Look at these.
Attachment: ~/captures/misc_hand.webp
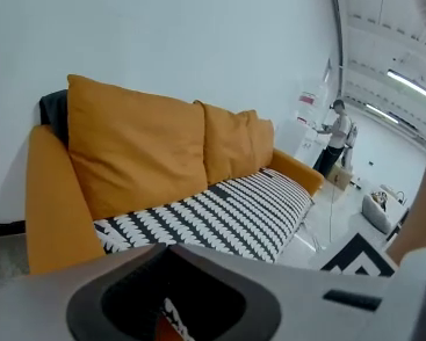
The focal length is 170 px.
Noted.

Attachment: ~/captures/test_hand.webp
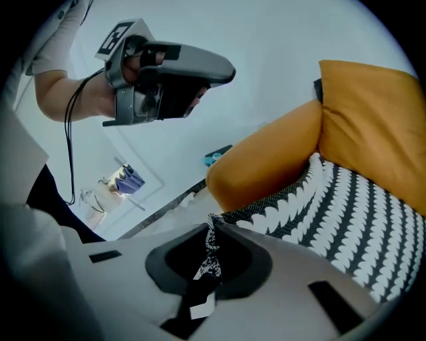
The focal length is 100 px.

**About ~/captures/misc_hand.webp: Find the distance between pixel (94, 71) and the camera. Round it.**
43 centimetres

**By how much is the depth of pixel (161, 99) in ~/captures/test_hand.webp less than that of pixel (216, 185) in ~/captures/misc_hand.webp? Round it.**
68 centimetres

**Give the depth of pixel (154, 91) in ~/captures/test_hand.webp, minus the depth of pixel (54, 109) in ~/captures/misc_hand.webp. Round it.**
-28 centimetres

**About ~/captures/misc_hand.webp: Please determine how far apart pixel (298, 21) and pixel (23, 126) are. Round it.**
188 centimetres

